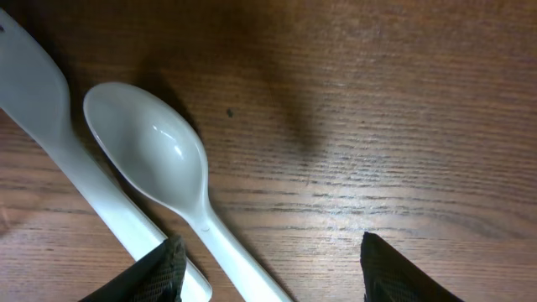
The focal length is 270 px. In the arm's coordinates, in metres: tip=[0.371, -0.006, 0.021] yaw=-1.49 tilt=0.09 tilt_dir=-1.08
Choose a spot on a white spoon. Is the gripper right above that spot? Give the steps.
White spoon: pixel (148, 139)
Going straight down, the gripper lands at: (260, 201)
Error right in the picture: about -0.041 m
Error up in the picture: about 0.034 m
Picture right, in the arm's axes = (cos(yaw), sin(yaw)) = (cos(-1.49), sin(-1.49)) = (0.081, -0.997)
Picture up, in the arm's axes = (-sin(yaw), cos(yaw)) = (0.997, 0.081)
Move = error right * picture right + error up * picture up = -0.041 * (0.081, -0.997) + 0.034 * (0.997, 0.081) = (0.031, 0.044) m
New position = tip + move = (0.371, -0.006) + (0.031, 0.044) = (0.402, 0.038) m
Distance to move = sqrt(0.031^2 + 0.044^2) = 0.054 m
Lined up (within 0.02 m)? 0.054 >= 0.02, so no
